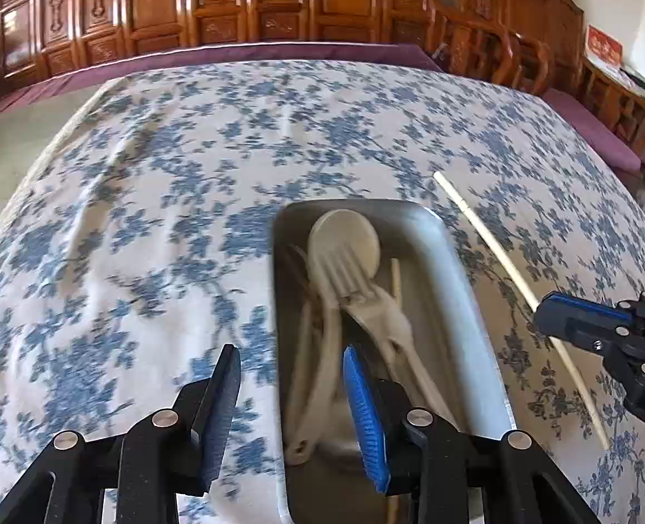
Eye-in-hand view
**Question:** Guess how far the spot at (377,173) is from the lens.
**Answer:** Approx. 14.0 inches.

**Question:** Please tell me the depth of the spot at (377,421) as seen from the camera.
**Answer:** Approx. 3.2 inches.

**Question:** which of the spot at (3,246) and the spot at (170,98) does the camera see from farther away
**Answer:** The spot at (170,98).

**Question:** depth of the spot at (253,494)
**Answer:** Approx. 6.3 inches.

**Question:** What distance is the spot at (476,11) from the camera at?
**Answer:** Approx. 39.4 inches.

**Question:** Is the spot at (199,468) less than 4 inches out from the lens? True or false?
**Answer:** True.

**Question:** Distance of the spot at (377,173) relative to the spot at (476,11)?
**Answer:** Approx. 49.7 inches.

